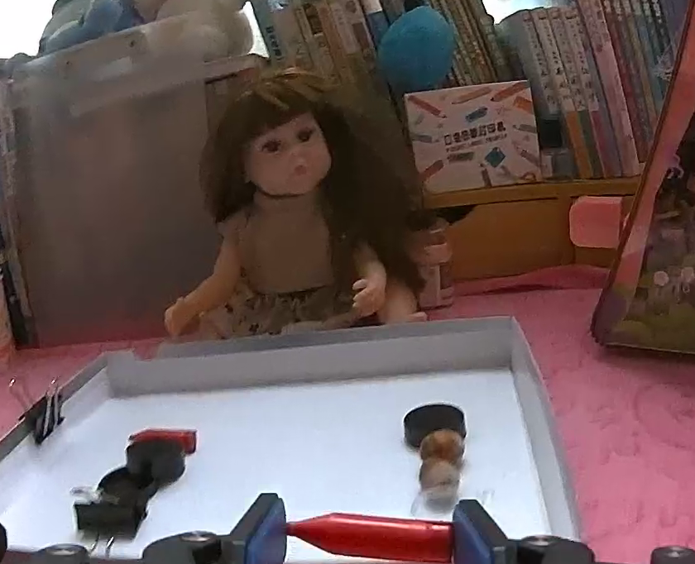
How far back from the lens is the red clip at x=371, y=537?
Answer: 131 millimetres
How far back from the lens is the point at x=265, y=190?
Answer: 492 millimetres
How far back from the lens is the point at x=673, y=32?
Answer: 532 millimetres
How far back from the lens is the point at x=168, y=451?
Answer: 321 millimetres
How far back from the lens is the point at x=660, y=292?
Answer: 366 millimetres
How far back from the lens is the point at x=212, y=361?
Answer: 428 millimetres
